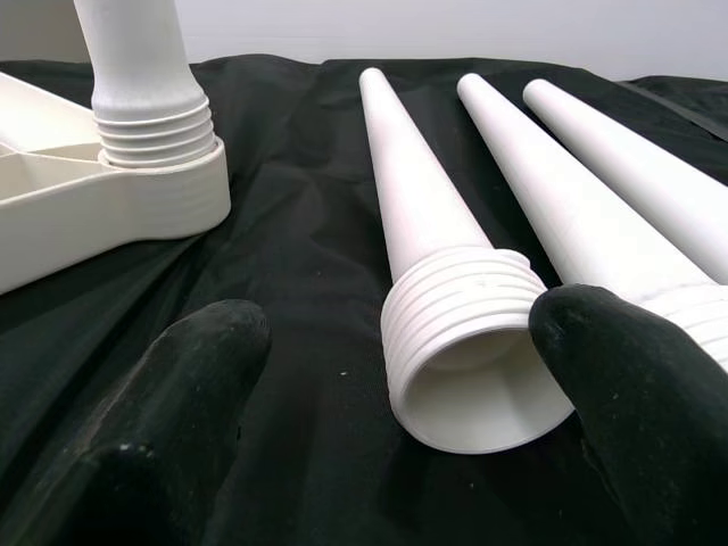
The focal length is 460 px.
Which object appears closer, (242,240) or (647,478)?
(647,478)

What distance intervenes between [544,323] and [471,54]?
0.451 m

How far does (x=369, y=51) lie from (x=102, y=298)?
0.407m

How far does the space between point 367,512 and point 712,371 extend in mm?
82

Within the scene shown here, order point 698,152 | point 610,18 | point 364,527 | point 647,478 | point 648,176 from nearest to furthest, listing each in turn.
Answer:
point 647,478, point 364,527, point 648,176, point 698,152, point 610,18

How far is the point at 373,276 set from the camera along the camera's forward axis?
0.631 feet

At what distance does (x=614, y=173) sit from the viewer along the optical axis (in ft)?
0.712

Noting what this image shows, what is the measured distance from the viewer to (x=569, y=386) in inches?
3.38

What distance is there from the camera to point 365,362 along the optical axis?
0.152m

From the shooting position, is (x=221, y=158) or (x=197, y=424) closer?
(x=197, y=424)

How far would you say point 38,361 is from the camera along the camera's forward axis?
0.147 metres

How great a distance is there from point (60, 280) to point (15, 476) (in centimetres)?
10.7

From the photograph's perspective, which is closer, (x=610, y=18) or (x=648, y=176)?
(x=648, y=176)

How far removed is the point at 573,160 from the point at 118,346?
20.5cm

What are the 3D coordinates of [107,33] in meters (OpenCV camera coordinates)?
(-0.099, -0.089, 0.174)

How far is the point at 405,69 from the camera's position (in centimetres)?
47.7

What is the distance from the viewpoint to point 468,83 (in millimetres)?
347

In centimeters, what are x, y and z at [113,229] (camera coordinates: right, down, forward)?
(-11.5, -1.7, 20.7)

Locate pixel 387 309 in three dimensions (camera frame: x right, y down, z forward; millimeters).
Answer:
(6, 12, 122)

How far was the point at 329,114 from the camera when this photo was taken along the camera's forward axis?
0.364m

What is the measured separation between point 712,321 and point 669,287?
1.6cm

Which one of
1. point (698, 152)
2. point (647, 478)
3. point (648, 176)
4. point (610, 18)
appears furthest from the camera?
point (610, 18)

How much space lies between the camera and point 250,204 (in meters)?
0.244
